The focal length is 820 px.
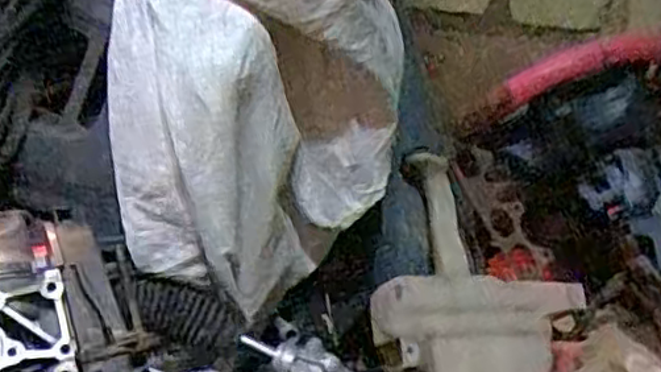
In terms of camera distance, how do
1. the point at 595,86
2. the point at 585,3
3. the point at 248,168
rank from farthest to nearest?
1. the point at 585,3
2. the point at 595,86
3. the point at 248,168

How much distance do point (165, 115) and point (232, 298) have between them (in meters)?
0.260

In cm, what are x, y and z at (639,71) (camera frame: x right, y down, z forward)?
(44.3, -16.4, 119.9)

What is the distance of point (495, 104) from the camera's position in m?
1.200

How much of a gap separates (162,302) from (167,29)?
0.344m

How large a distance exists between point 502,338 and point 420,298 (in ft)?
0.407

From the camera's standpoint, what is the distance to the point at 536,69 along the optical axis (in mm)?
1170

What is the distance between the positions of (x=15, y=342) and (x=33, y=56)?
0.441 meters

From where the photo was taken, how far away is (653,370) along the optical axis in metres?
1.031

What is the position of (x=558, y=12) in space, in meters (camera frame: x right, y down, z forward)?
(0.385, -0.293, 1.403)

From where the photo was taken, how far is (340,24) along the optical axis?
92.2 centimetres

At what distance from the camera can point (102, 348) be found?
0.756 metres

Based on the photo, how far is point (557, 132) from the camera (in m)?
1.215

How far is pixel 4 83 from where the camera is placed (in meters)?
1.079

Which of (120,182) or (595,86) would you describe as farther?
(595,86)

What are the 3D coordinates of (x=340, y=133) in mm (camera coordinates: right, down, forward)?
(12, -66, 1037)

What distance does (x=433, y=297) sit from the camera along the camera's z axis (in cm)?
111.6

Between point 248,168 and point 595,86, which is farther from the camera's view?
point 595,86

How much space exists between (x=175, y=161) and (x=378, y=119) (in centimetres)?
26.3

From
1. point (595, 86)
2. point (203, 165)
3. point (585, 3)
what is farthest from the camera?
point (585, 3)

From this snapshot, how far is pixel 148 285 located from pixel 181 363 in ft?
0.378

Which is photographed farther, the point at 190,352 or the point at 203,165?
the point at 190,352

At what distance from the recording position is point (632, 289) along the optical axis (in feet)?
4.082
